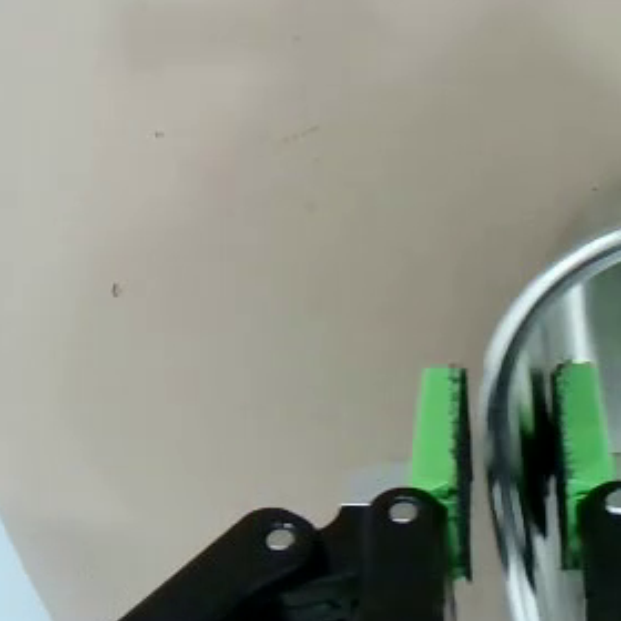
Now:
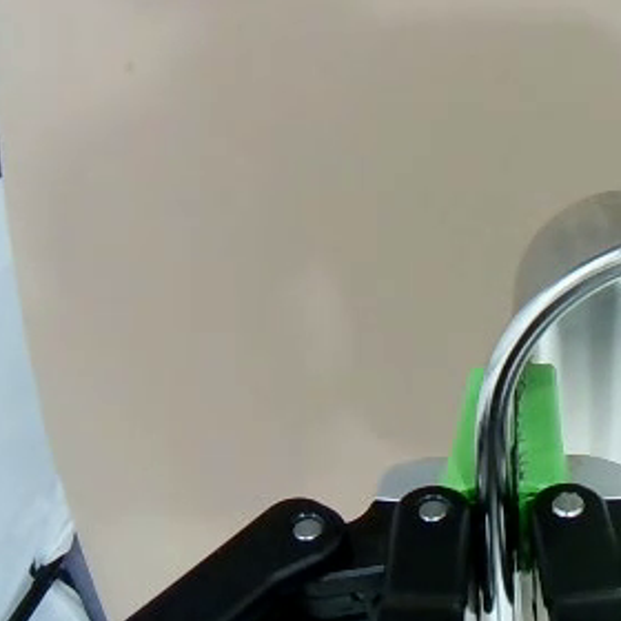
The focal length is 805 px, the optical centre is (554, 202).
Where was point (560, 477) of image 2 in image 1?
on the gripper
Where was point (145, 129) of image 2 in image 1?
[168, 391]
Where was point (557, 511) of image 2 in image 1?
on the gripper
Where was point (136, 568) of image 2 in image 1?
out of view
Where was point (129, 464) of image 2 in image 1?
out of view
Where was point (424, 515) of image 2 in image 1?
on the gripper
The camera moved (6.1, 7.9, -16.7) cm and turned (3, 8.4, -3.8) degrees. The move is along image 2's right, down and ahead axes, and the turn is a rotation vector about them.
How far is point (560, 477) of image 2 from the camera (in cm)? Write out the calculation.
In image 1: it moves with the camera, so can't triangulate
Estimated depth ≈ 11.6 cm
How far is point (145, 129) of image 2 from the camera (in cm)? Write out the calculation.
In image 1: (168, 391)
Lens distortion: too large to triangulate
Estimated depth ≈ 32.4 cm
